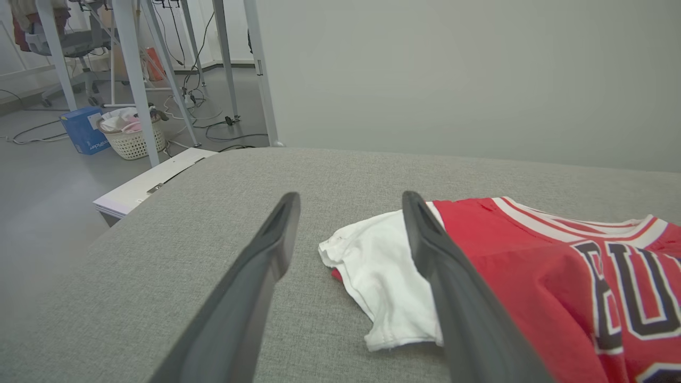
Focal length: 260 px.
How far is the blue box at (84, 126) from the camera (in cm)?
122.7
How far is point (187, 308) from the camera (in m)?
0.203
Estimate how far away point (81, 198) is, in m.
0.966
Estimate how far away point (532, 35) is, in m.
0.464
